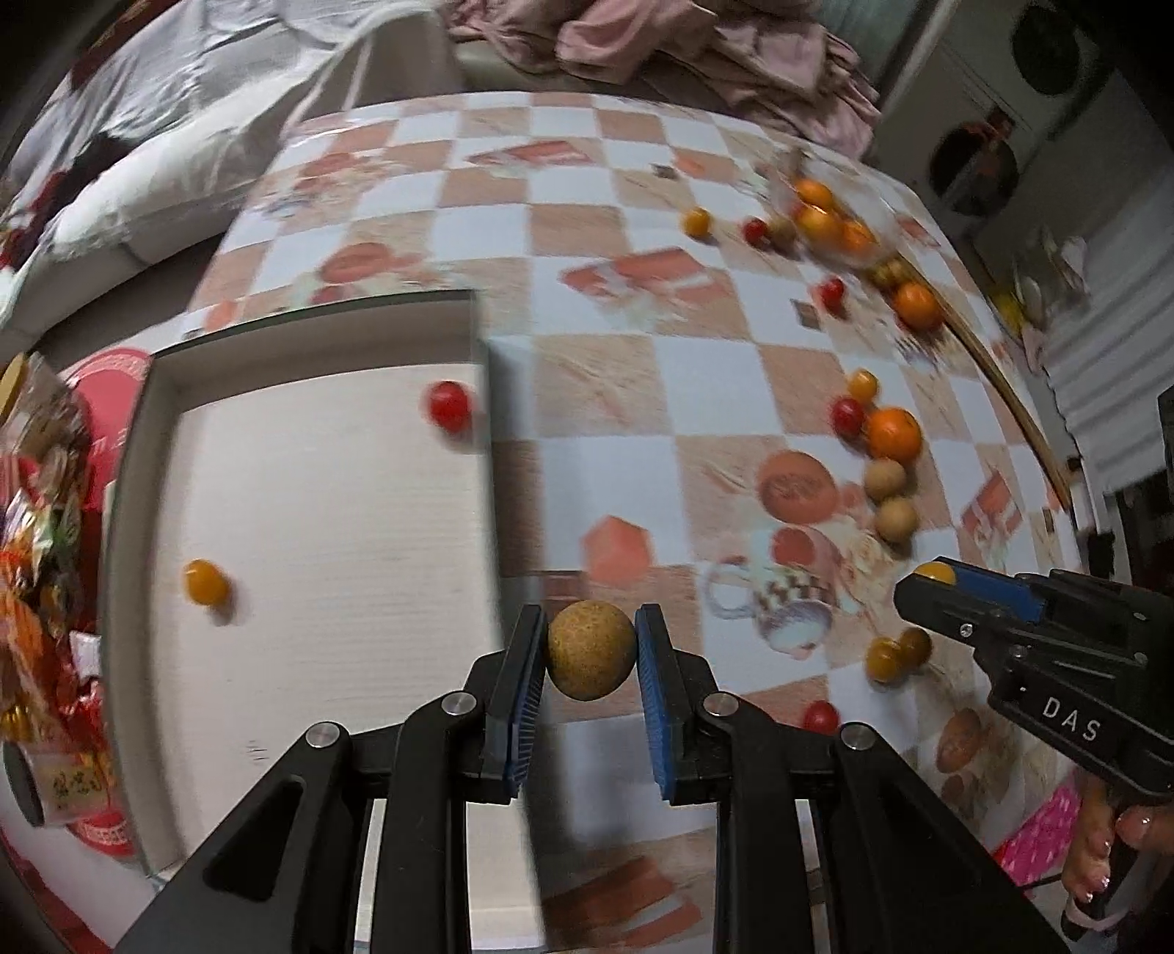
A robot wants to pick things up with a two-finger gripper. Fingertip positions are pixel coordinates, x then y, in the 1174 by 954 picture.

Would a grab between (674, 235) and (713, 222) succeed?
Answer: Yes

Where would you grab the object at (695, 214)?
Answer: [[657, 211], [732, 241]]

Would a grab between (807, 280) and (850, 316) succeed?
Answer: Yes

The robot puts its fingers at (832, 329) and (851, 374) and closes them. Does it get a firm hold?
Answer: No

